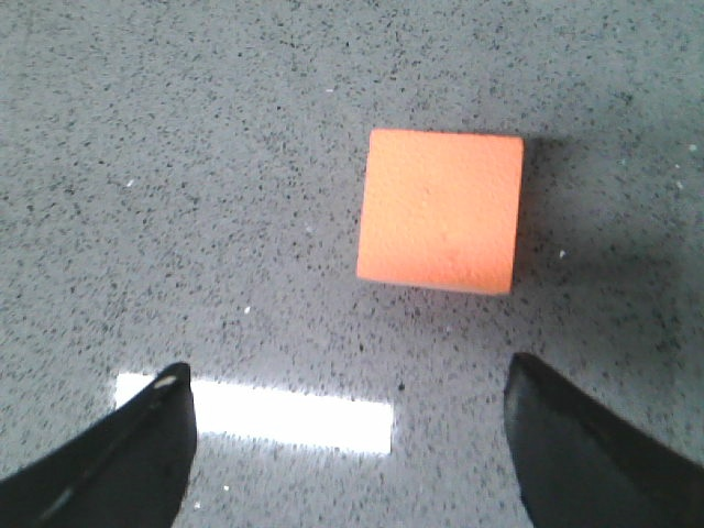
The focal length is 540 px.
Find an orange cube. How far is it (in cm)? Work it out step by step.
Location: (441, 191)
Edges: (433, 287), (447, 133)
Size in pixels = √((447 − 433)² + (287 − 133)²) = 155 px
True size ≈ 6.1 cm
Depth = focal length × true size ÷ size in pixels = 540 × 6.1 ÷ 155 = 21.3 cm
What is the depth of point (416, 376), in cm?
26.5
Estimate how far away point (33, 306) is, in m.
0.303
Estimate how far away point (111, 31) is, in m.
0.314
